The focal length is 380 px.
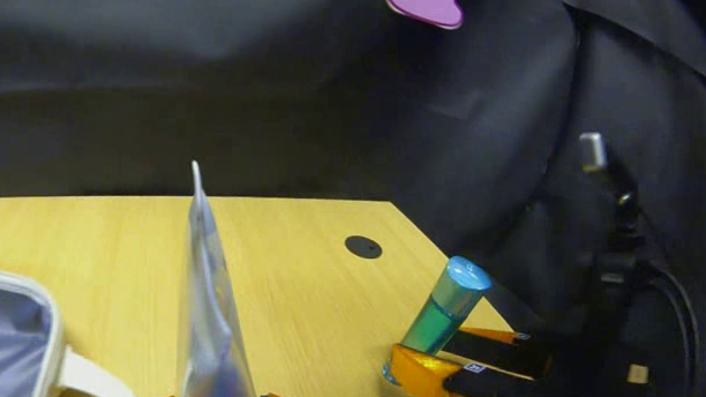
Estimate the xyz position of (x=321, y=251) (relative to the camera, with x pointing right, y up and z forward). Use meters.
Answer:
(-0.040, -0.076, 0.464)

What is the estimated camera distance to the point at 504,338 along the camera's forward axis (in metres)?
0.280

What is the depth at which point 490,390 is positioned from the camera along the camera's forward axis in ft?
0.618

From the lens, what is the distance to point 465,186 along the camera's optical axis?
73.4 cm

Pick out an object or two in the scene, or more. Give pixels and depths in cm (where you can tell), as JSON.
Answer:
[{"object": "white suitcase", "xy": [54, 344], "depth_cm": 15.4}, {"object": "pale blue-white tube", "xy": [208, 319]}, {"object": "wooden table", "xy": [115, 262], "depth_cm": 32.4}, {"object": "bottle", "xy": [441, 308], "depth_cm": 25.3}]

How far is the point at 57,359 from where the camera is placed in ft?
0.500

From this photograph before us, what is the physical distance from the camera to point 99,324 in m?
0.244

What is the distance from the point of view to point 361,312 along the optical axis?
0.377 meters

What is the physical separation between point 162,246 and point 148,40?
293mm

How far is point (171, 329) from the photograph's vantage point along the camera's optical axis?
27.2cm

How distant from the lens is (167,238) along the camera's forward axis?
393 millimetres

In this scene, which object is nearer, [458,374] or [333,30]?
[458,374]

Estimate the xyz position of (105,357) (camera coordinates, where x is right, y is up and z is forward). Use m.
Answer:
(-0.191, -0.145, 0.217)

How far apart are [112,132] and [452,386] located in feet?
1.584

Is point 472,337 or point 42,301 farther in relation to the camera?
point 472,337

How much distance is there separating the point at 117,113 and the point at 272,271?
30.2 centimetres

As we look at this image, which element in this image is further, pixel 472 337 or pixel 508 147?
pixel 508 147

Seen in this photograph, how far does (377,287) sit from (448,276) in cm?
19.2
